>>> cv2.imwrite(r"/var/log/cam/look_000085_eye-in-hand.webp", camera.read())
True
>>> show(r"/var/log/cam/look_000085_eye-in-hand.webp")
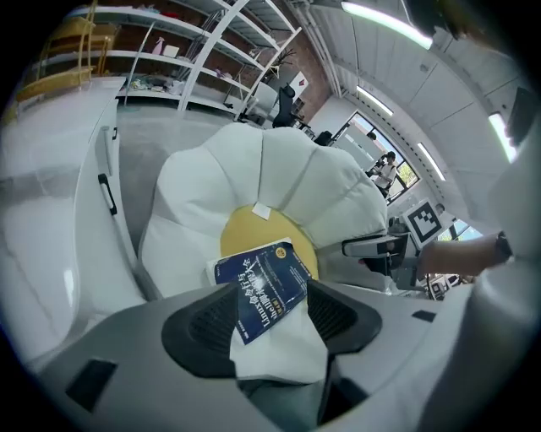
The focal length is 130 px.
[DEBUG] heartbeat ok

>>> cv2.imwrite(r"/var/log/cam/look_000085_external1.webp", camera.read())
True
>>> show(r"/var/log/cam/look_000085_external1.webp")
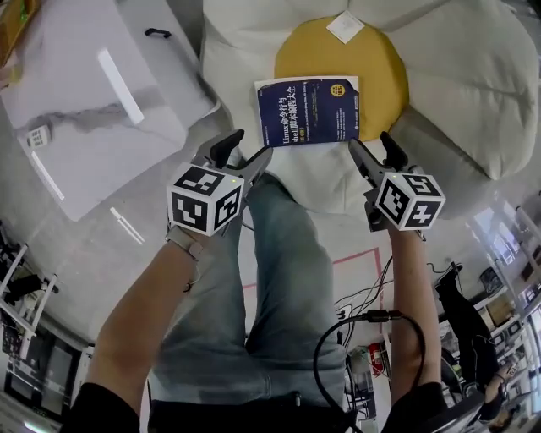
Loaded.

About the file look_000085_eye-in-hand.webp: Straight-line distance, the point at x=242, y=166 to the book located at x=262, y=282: 330 millimetres.
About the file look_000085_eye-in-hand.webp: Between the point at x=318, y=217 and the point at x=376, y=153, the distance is 849 millimetres.
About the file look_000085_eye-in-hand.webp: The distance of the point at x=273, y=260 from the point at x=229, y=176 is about 262 millimetres.
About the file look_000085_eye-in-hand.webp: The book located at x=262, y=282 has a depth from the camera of 273 millimetres.
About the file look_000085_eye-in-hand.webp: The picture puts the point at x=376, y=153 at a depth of 787 millimetres.
